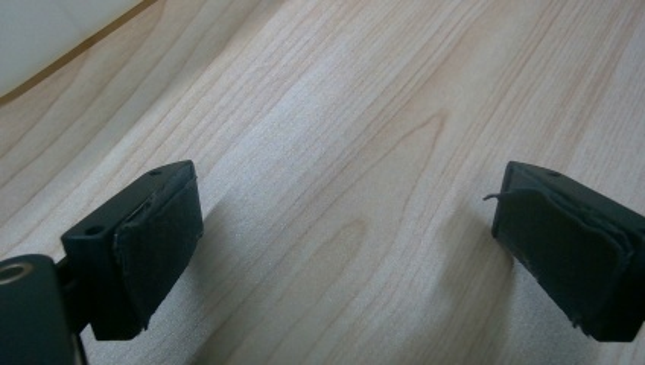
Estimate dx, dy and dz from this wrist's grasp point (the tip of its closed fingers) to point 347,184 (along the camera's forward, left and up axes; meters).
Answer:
(-0.009, 0.002, 0.006)

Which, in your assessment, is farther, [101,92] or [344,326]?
[101,92]

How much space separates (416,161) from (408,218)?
20mm

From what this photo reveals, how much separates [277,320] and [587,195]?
0.251 feet

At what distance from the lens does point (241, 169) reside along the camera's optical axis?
0.106m

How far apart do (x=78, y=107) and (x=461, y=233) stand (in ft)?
0.443

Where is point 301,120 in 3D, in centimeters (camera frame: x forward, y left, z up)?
(11.3, 0.7, 2.1)

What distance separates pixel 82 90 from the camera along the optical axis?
11.8 centimetres

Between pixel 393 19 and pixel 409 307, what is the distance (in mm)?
110

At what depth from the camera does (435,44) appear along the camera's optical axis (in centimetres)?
12.7

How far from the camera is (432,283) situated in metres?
0.092

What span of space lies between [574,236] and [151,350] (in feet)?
0.329

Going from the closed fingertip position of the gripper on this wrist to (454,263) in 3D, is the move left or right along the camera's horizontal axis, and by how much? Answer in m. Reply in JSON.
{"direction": "right", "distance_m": 0.027}

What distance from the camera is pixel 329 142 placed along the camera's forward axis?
11.0 cm

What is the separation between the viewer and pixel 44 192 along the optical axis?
4.03 inches

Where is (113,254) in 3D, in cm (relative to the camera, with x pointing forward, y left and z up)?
(5.5, 3.5, -1.2)

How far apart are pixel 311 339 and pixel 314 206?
37 mm

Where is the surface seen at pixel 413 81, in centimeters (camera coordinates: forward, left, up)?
(12.0, -3.4, 3.7)

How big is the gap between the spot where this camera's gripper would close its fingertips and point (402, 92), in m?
0.044

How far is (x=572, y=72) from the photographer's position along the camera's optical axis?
12.2 cm

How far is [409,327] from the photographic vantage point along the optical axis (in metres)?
0.087

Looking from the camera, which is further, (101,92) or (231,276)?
(101,92)

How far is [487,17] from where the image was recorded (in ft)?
0.438

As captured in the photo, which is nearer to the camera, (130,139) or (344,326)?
(344,326)

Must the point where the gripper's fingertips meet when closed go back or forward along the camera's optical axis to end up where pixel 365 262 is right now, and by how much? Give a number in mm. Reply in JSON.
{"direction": "back", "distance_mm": 18}
